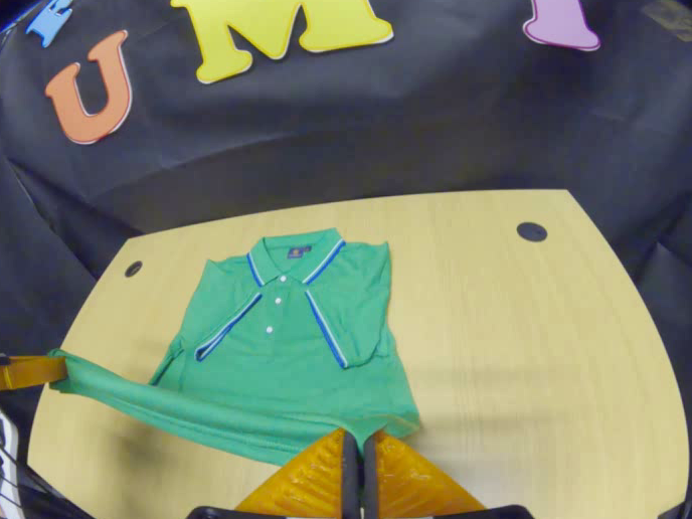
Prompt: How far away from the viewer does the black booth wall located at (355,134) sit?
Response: 54.4 cm

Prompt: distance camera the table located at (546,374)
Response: 30.1 cm

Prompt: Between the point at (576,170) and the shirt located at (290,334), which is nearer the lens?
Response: The shirt located at (290,334)

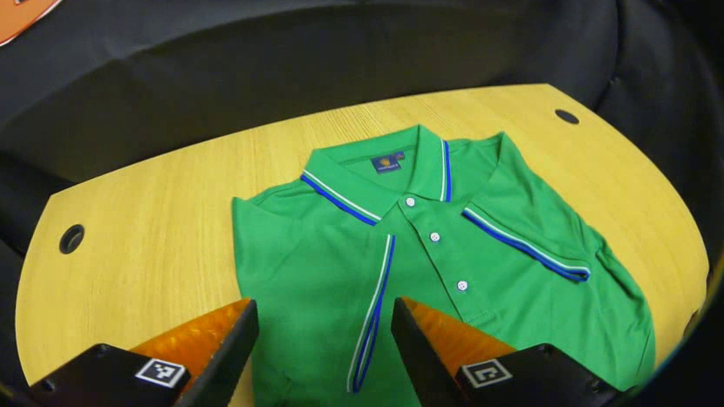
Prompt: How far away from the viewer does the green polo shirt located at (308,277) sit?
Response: 20.6 cm

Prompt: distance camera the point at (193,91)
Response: 28.1 cm

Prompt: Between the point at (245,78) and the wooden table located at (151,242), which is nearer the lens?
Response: The wooden table located at (151,242)

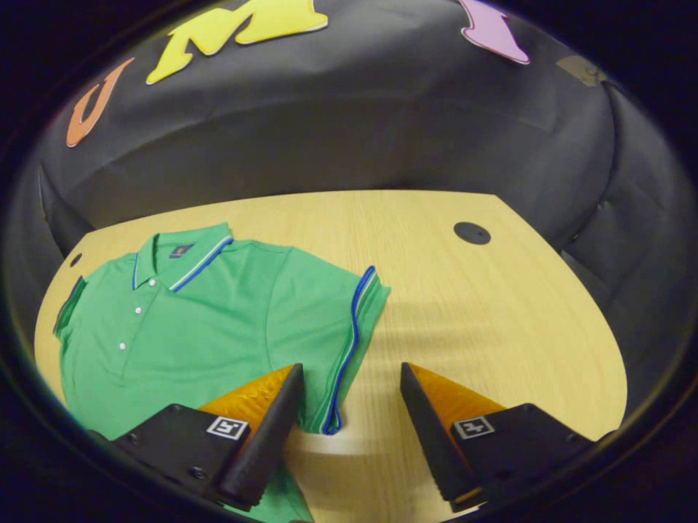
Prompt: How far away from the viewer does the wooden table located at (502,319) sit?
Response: 17.3 cm

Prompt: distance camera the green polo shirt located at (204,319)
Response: 17.5 cm

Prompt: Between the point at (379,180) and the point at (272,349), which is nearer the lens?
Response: The point at (272,349)

